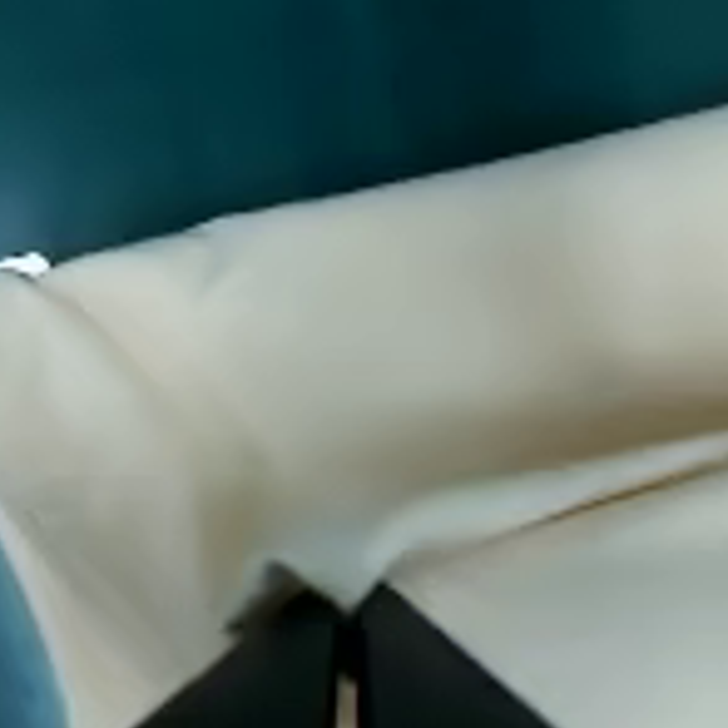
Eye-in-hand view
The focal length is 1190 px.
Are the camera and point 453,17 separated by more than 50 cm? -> No.
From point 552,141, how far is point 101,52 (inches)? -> Approximately 3.6 in.
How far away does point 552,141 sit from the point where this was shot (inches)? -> Approximately 9.5 in.
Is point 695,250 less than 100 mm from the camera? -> No.
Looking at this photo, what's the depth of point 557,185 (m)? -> Approximately 0.216 m.
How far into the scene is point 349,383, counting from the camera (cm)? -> Approximately 21.2 cm.
